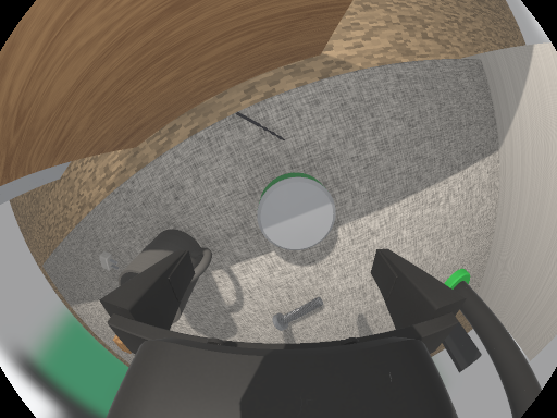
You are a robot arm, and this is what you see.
Report the point-to-point distance between the charger at (108, 261) and the bolt at (283, 320). Use meters. Number only. 0.33
Is the spot at (257, 174) less than 0.5 m from the camera? Answer yes or no. Yes.
Which of the bolt at (283, 320) and the spot at (168, 197) is at the front, depth-wise? spot at (168, 197)
The spot at (235, 320) or the can at (296, 211), farther from camera? spot at (235, 320)
